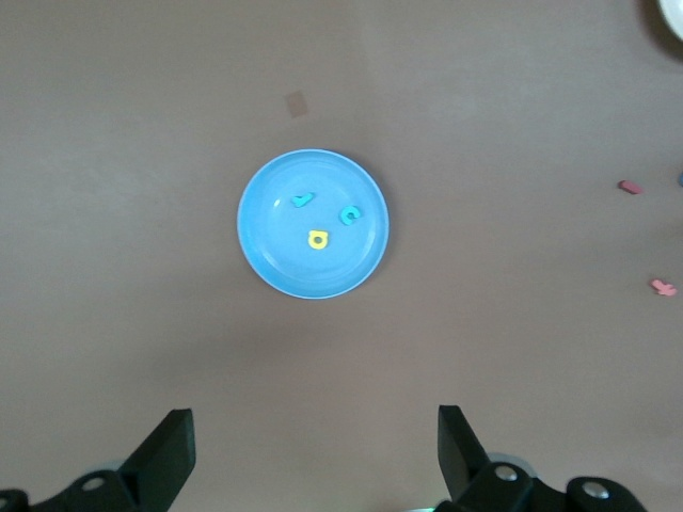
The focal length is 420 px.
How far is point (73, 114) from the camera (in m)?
0.55
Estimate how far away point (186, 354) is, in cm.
61.4
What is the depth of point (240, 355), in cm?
61.1
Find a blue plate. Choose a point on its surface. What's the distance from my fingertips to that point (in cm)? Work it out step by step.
Where the fingertips would meet: pixel (318, 416), depth ≈ 16.4 cm
Blue plate: pixel (312, 213), depth ≈ 55.7 cm
Forward = object depth - fingertip depth = 55.7 - 16.4 = 39.3 cm
Right of the fingertips ≈ -3.4 cm
Down from the fingertips ≈ -12.5 cm
Straight-line distance = √(forward² + right² + down²) = √(39.3² + (-3.4)² + (-12.5)²) = 41.4 cm
